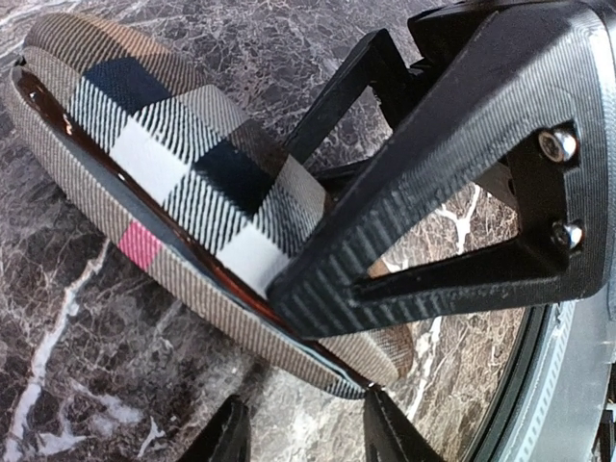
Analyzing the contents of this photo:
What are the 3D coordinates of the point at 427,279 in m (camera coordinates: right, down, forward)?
(0.028, 0.010, 0.067)

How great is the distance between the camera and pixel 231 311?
75 millimetres

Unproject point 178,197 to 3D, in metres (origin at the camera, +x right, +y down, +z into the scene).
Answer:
(-0.024, -0.007, 0.063)

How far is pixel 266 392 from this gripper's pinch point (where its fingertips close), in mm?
33

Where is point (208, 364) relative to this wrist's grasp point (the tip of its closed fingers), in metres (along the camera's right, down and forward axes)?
(-0.036, -0.005, 0.020)

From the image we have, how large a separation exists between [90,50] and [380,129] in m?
0.15

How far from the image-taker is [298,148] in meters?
0.12

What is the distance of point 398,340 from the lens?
8.4 centimetres

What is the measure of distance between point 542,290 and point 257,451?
0.12 metres

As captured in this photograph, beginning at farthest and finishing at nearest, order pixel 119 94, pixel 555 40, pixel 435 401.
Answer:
pixel 435 401, pixel 119 94, pixel 555 40

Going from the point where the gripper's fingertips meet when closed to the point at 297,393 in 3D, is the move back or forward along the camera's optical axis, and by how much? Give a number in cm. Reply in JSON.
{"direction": "forward", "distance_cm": 3.4}

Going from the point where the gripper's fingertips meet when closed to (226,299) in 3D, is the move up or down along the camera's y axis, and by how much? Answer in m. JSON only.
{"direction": "up", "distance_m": 0.039}

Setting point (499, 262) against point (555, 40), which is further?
point (499, 262)

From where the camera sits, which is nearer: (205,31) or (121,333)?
(121,333)

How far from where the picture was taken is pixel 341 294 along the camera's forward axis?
64mm

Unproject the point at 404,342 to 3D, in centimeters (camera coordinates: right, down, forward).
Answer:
(2.9, 3.1, 8.6)

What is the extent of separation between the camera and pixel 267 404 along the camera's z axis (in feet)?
0.39

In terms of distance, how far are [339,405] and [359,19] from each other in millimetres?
236

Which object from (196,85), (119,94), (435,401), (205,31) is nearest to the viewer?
(119,94)

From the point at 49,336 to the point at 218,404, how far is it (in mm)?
67

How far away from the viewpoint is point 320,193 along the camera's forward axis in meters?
0.10

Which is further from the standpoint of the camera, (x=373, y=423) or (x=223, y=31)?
(x=223, y=31)

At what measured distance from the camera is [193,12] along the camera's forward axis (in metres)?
0.14

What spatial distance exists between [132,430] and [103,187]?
0.290ft

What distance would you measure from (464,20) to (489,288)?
70mm

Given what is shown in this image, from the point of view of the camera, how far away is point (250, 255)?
0.07 metres

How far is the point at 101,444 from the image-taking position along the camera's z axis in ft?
0.28
